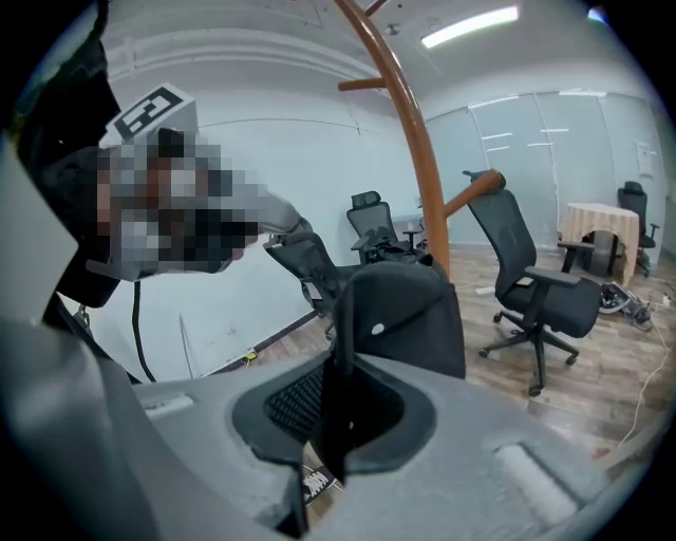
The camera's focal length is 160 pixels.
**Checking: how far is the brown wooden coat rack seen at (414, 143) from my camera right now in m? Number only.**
0.16

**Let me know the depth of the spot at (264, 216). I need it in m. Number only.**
0.11

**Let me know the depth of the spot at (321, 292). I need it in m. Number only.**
1.17

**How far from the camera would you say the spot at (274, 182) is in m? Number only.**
1.32

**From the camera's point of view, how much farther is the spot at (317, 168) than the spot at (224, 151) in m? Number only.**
0.55

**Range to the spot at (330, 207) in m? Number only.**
1.71

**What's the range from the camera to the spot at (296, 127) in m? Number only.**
1.33

